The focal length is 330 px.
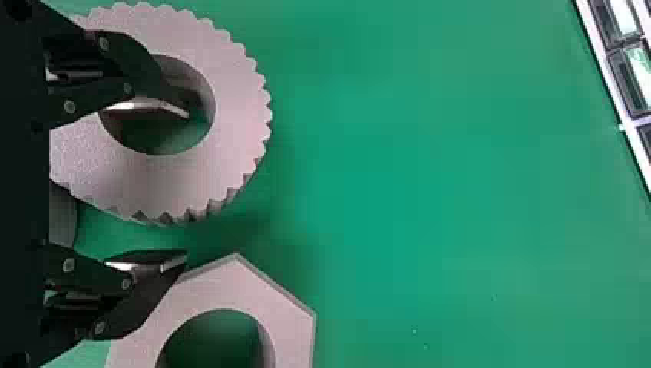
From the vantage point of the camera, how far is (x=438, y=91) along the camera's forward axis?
285 millimetres

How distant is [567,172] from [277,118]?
0.288 meters

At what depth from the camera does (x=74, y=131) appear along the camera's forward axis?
0.437 feet

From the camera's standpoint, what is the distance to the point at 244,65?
0.510ft

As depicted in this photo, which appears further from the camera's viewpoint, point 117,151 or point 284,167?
point 284,167

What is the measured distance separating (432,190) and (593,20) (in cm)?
29.6

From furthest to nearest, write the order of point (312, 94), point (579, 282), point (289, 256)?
point (579, 282) → point (312, 94) → point (289, 256)

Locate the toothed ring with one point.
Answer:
(238, 100)

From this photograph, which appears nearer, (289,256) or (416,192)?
(289,256)

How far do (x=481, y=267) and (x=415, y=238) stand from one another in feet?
0.214

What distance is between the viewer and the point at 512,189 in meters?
0.293

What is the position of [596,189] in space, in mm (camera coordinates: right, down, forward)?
(273, 2, 333)

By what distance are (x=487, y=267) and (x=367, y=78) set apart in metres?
0.180

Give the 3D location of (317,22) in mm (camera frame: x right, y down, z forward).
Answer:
(-8, -128, 255)

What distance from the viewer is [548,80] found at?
339mm

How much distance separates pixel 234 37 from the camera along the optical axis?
0.229 metres

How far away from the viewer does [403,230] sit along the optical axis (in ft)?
0.809

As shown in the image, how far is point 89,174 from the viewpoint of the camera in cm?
13.2
